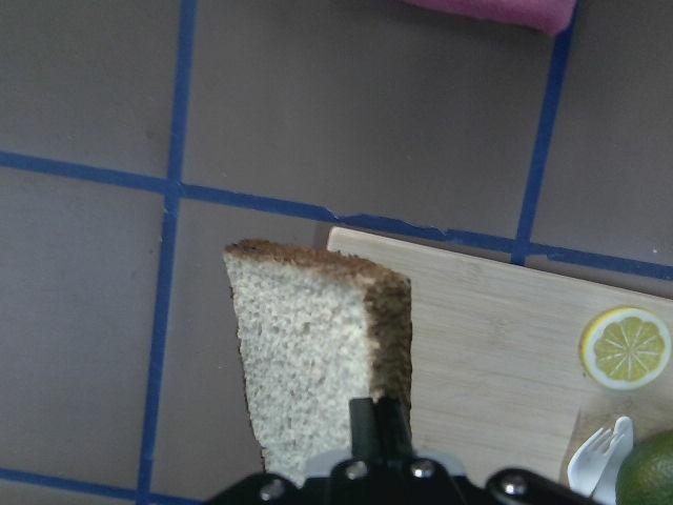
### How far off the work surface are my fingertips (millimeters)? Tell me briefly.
I'd estimate 183 mm.

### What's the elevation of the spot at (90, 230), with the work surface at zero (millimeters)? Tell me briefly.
It's 0 mm up.

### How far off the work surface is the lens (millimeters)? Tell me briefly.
The camera is at 330 mm.

